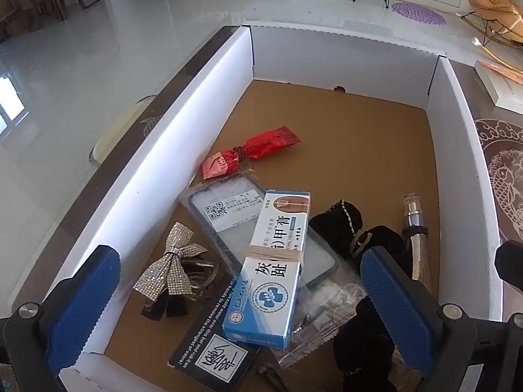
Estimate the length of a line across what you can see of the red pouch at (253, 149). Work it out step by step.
Real size ≈ 12.0 cm
Edge pixels: (202, 172), (292, 132)
Apparent size = √((292 − 202)² + (172 − 132)²) = 98 px
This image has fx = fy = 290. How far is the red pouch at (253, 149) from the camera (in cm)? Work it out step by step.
Distance = focal length × real size / apparent size = 290 × 12.0 / 98 = 35.5 cm
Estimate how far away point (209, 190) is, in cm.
30.7
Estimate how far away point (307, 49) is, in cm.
40.5
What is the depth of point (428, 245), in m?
0.25
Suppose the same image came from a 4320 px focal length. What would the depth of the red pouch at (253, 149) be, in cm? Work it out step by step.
Distance = focal length × real size / apparent size = 4320 × 12.0 / 98 = 529.0 cm
